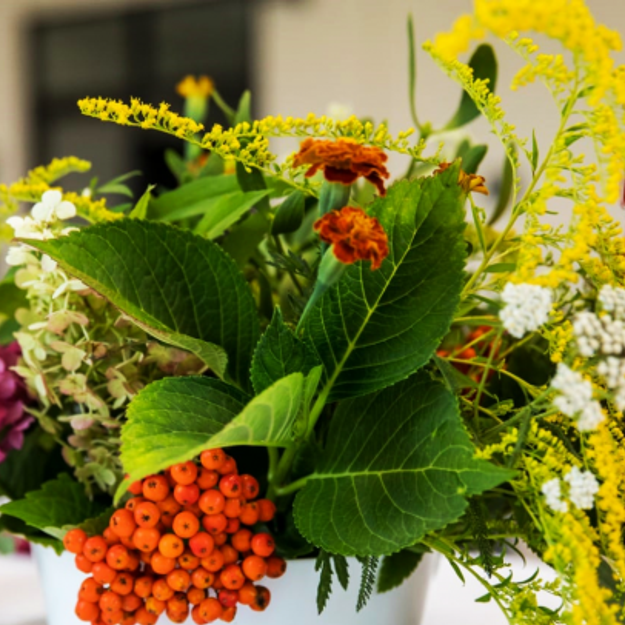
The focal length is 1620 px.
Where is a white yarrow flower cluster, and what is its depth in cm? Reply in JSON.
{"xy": [616, 347], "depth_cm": 58.0}
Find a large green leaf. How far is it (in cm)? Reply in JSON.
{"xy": [394, 293], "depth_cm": 65.0}
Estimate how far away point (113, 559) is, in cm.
68.0
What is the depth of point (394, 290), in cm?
65.0
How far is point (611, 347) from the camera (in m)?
0.580
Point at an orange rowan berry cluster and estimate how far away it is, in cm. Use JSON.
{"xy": [179, 550], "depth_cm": 67.3}
